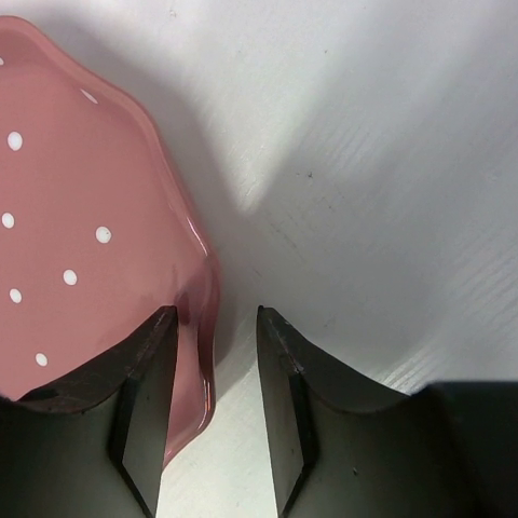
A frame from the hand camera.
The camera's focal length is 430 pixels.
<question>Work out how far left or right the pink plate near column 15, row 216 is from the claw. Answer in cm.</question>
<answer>left: 7.6</answer>
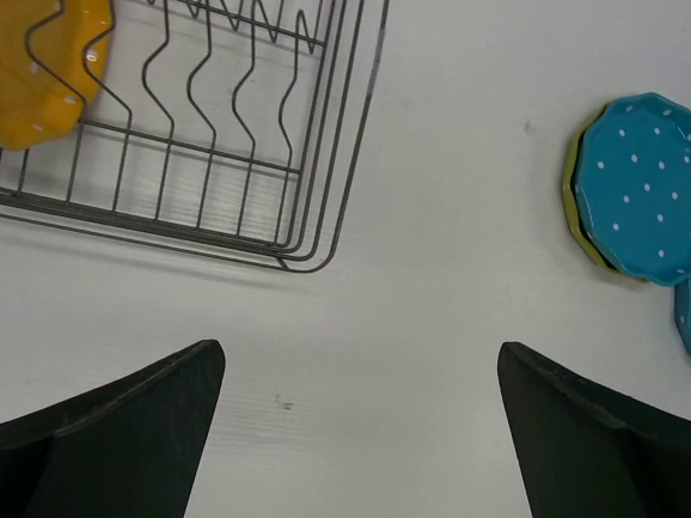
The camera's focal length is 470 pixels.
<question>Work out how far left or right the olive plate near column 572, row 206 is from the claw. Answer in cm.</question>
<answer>right: 19.6</answer>
